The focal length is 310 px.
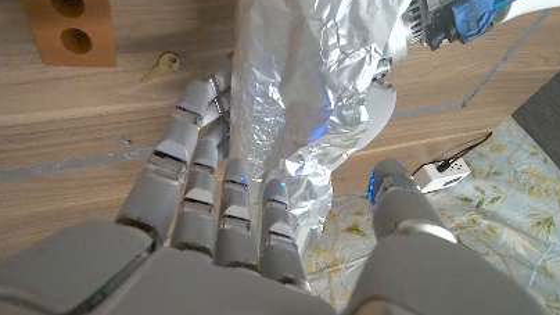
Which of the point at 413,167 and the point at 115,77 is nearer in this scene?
the point at 115,77

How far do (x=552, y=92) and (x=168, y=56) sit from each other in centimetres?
203.6

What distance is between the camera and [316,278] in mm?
581

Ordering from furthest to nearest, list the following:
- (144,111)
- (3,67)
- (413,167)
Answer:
1. (413,167)
2. (144,111)
3. (3,67)

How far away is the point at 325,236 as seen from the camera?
0.650 metres

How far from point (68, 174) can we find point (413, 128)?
0.590 meters

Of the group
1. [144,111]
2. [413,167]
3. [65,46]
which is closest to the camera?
[65,46]

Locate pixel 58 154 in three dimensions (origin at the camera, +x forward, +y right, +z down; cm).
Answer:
(36.1, -26.4, -0.2)

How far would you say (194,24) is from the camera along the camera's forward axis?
12.18 inches

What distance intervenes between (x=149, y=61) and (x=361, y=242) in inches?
20.49

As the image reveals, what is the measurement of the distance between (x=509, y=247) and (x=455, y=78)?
45.0 cm

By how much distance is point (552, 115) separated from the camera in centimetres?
165.7

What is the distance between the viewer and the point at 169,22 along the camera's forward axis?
0.982 feet

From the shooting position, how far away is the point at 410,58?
0.467 m

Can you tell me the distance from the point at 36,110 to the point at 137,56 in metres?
0.117

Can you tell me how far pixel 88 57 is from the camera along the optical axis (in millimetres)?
254

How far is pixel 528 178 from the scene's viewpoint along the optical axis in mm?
823

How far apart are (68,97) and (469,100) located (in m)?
0.654

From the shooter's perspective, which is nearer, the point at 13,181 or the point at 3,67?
the point at 3,67

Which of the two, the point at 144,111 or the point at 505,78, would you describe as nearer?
the point at 144,111

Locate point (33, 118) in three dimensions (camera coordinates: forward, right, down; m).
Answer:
(0.317, -0.256, -0.036)

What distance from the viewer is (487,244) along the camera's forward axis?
0.720 meters

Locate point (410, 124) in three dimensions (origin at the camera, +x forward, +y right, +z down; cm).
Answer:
(61.0, 24.9, -5.4)
